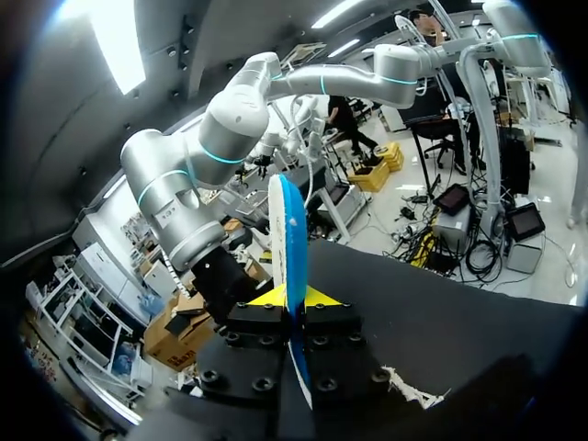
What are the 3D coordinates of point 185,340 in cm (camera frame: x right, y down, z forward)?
(-80.2, 90.6, 101.9)

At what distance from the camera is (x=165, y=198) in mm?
215

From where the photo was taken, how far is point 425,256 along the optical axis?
3.525 feet

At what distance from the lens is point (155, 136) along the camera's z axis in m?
0.24

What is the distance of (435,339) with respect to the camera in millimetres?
237

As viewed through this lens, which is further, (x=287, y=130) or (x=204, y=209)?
(x=287, y=130)

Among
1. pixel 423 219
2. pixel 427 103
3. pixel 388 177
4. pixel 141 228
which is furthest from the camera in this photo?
pixel 141 228

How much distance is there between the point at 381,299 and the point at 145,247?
4.88 metres

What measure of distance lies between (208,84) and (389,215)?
4531 millimetres

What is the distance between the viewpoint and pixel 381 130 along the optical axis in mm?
4028

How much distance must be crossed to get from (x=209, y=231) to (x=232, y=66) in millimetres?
5103

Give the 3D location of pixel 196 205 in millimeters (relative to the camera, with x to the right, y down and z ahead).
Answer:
(-136, -14, 240)

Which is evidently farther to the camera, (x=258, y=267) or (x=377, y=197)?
(x=377, y=197)

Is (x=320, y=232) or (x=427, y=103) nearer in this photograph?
(x=427, y=103)

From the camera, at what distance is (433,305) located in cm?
29.7

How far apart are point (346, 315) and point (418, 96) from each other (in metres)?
1.53

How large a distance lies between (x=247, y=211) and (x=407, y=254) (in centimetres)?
120.2

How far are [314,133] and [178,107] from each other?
138.04 inches

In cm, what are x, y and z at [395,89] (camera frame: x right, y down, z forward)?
(24.9, -31.5, 36.3)

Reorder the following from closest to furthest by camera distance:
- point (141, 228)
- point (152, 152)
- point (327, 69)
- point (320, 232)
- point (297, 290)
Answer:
point (297, 290)
point (152, 152)
point (327, 69)
point (320, 232)
point (141, 228)

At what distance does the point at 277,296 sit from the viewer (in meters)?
0.10

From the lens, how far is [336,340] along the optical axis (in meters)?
0.07

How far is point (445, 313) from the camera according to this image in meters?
0.26
